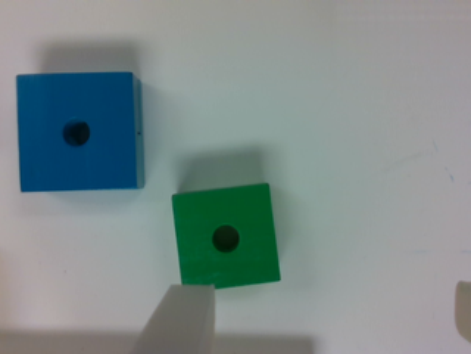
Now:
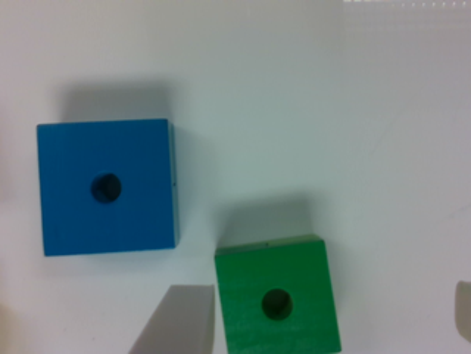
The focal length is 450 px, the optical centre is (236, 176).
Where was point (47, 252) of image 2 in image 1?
[23, 189]
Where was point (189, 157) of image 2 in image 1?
[154, 110]
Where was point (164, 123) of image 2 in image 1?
[129, 76]
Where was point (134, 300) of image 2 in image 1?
[103, 236]
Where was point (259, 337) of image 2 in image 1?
[209, 266]
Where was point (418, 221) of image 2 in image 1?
[357, 174]
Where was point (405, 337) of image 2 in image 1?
[342, 275]
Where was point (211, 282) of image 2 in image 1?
[169, 220]
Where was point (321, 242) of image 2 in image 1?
[266, 185]
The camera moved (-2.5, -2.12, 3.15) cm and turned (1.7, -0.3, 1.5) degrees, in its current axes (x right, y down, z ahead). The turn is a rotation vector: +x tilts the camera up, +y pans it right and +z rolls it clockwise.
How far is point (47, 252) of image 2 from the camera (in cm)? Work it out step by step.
Match in image 1: (23, 189)
Lens distortion: small
Without the rotation = (23, 189) rotated by (-1.7, 0.3, -1.5) degrees = (26, 208)
Parallax in y = 208 − 252 = -44 px
Pixels from centre = 208 − 176 = 32 px
Depth = (focal length × move down − pixels from centre × move ahead) / parallax = (450 × (-2.12) − 32 × 3.15) / (-44) = (-954 − 100.8) / (-44) = -1054.8 / (-44) = 24.0 cm
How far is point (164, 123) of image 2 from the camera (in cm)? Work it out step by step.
Match in image 1: (129, 76)
Lens distortion: small
Without the rotation = (129, 76) rotated by (-1.7, 0.3, -1.5) degrees = (130, 93)
Parallax in x = 130 − 164 = -34 px
Pixels from centre = 130 − 236 = -106 px
Depth = (focal length × move right − pixels from centre × move ahead) / parallax = (450 × (-2.5) − (-106) × 3.15) / (-34) = (-1125 − (-333.9)) / (-34) = -791.1 / (-34) = 23.3 cm
